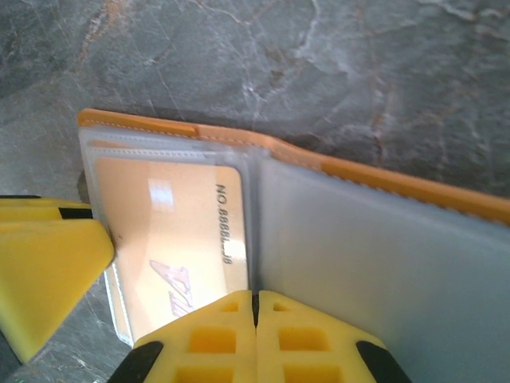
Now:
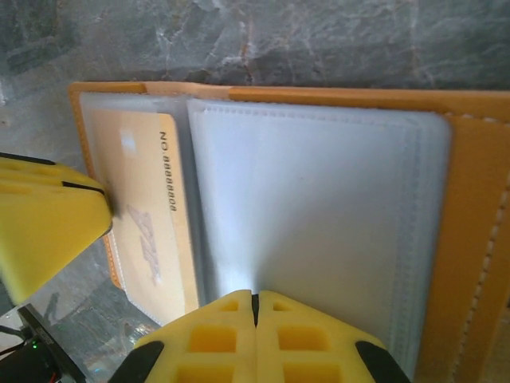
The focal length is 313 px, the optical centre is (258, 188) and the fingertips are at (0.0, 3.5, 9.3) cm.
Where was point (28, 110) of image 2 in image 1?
[14, 148]
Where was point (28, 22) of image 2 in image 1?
[32, 52]
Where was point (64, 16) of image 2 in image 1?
[94, 51]
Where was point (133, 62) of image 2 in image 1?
[199, 114]
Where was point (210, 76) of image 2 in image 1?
[320, 142]
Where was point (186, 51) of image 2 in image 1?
[286, 111]
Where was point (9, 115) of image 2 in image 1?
out of view
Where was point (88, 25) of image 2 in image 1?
[133, 67]
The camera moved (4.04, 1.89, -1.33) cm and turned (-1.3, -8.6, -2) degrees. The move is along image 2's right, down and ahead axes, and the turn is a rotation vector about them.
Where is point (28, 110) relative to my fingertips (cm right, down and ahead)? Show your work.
Match in image 1: (14, 148)
Lens distortion: small
Corrected for the turn = (14, 148) rotated by (1.3, 8.6, 2) degrees = (83, 138)
Parallax in x = 83 - 28 = 55 px
Pixels from centre = 83 - 258 = -175 px
Depth = (focal length × move right - pixels from centre × move ahead) / parallax = (313 × 4.04 - (-175) × (-1.33)) / 55 = (1264.52 - 232.75) / 55 = 1031.77 / 55 = 18.8 cm
Right of the camera ≈ -14.0 cm
Down from the camera ≈ -4.7 cm
Offset = (right, down, depth) - fingertips = (-14.0, -4.7, 18.8) - (0.0, 3.5, 9.3) = (-14.0, -8.2, 9.5) cm
Is that point where the fingertips would close? no
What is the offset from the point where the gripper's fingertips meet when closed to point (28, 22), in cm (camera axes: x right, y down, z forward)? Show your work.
Match in image 1: (32, 52)
Lens distortion: small
Corrected for the turn = (32, 52) rotated by (1.3, 8.6, 2) degrees = (100, 49)
Parallax in x = 100 - 28 = 72 px
Pixels from centre = 100 - 258 = -158 px
Depth = (focal length × move right - pixels from centre × move ahead) / parallax = (313 × 4.04 - (-158) × (-1.33)) / 72 = (1264.52 - 210.14) / 72 = 1054.38 / 72 = 14.6 cm
Right of the camera ≈ -10.9 cm
Down from the camera ≈ -7.8 cm
Offset = (right, down, depth) - fingertips = (-10.9, -7.8, 14.6) - (0.0, 3.5, 9.3) = (-10.9, -11.3, 5.3) cm
Is that point where the fingertips would close? no
